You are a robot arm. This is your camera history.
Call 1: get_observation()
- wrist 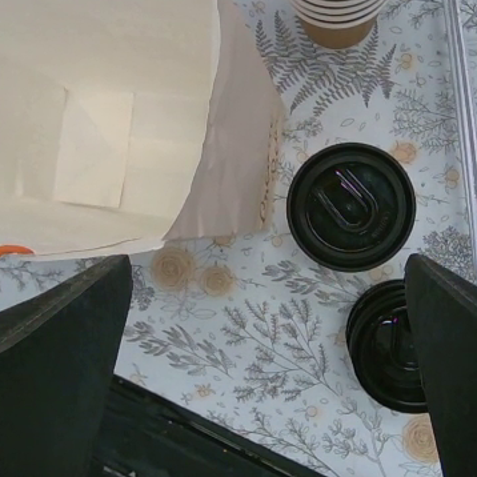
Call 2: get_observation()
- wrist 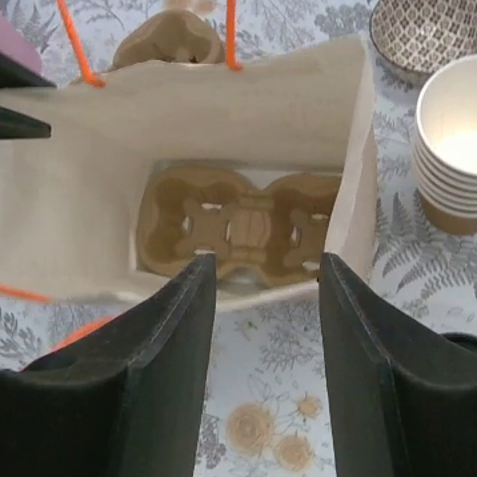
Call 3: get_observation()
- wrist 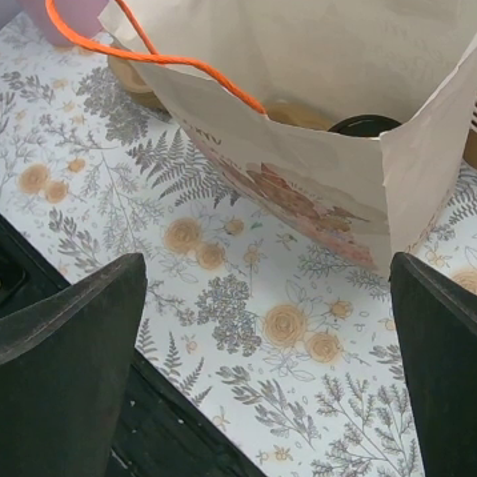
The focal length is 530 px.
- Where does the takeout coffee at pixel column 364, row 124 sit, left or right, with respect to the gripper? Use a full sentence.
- The lateral correction needed for the takeout coffee at pixel column 364, row 124 is to the right.
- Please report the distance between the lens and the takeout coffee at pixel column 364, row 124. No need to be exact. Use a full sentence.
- The scene depth at the takeout coffee at pixel column 364, row 124 is 17 inches.
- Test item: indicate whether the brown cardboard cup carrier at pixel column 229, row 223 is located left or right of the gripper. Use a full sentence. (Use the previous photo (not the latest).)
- Relative to the end effector, the brown cardboard cup carrier at pixel column 229, row 223 falls on the left.
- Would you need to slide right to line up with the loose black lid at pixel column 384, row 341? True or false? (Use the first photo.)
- True.
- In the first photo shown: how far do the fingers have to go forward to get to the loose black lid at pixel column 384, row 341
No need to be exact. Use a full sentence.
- The remaining forward travel before the fingers are even with the loose black lid at pixel column 384, row 341 is 3 inches.
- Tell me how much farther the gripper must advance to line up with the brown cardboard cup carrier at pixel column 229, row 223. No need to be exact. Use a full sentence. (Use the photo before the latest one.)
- Depth-wise, along the approach, the brown cardboard cup carrier at pixel column 229, row 223 lies in front of the fingers by 8 inches.
